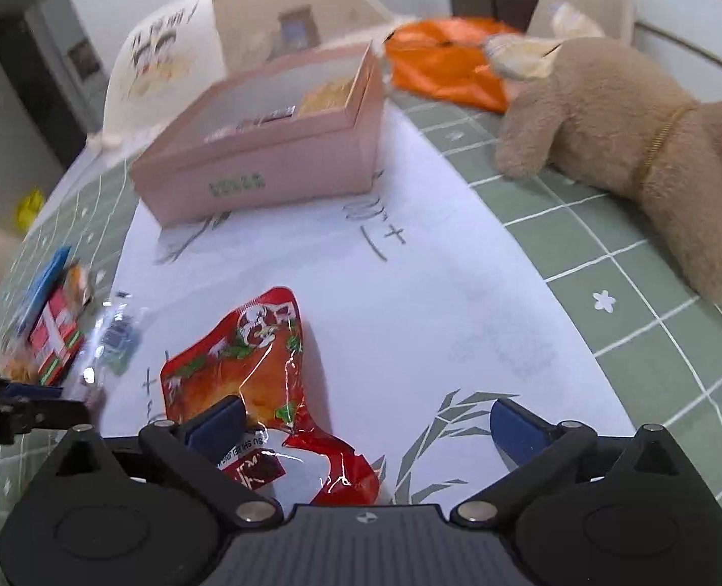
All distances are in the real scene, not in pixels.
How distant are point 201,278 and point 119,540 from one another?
8.55 inches

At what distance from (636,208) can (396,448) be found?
20.7cm

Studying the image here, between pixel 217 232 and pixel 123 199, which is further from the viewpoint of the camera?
pixel 123 199

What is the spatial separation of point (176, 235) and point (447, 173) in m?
0.22

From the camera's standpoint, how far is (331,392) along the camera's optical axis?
0.17 metres

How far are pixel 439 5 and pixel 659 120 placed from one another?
196.8cm

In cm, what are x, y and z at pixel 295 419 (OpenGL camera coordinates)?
(-2.6, -4.9, -13.9)

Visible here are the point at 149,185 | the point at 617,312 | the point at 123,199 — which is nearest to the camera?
the point at 617,312

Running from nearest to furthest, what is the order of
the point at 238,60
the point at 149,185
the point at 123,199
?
the point at 149,185
the point at 123,199
the point at 238,60

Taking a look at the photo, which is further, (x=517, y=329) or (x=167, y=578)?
(x=517, y=329)

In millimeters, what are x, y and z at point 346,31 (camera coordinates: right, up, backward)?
(-30, 497, -588)

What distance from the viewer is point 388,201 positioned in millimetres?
240

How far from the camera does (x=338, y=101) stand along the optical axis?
0.983 feet

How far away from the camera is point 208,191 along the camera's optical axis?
0.859 ft

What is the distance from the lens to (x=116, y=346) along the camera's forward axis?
8.67 inches

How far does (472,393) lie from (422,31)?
345mm

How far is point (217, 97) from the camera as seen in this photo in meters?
0.36

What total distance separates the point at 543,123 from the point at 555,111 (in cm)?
1.1

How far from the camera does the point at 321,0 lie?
0.55m

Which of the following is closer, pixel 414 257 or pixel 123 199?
pixel 414 257

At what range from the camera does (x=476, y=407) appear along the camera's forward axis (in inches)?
5.71

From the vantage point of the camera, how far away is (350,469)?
0.12 m

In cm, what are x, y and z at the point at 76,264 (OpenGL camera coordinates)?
(-30.0, 3.5, -31.6)
